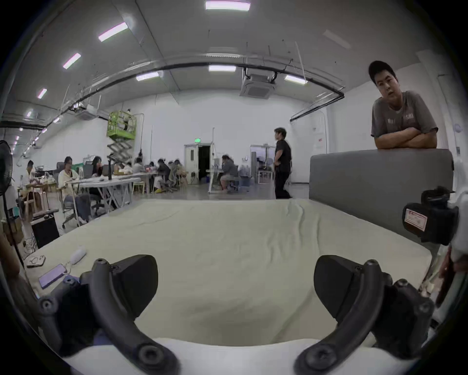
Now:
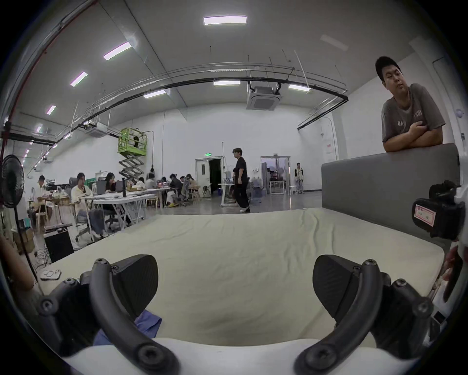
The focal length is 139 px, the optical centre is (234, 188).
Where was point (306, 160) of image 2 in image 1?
[296, 152]
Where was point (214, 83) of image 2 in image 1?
[209, 68]
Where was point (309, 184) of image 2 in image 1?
[297, 177]
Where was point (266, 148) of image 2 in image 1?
[256, 137]
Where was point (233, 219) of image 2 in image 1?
[220, 206]
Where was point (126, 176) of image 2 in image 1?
[114, 160]
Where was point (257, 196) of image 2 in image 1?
[244, 185]
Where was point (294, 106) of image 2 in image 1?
[288, 98]
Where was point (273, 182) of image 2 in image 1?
[261, 172]
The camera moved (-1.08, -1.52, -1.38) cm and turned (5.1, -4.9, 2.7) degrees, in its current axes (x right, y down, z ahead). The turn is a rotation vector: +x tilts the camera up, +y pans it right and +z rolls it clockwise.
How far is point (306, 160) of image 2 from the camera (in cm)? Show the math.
Same point in image 1: (296, 152)
Lens distortion: too large to triangulate
Depth ≈ 712.5 cm
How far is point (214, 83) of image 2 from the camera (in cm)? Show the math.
Same point in image 1: (209, 68)
Lens distortion: too large to triangulate
Depth ≈ 493.8 cm
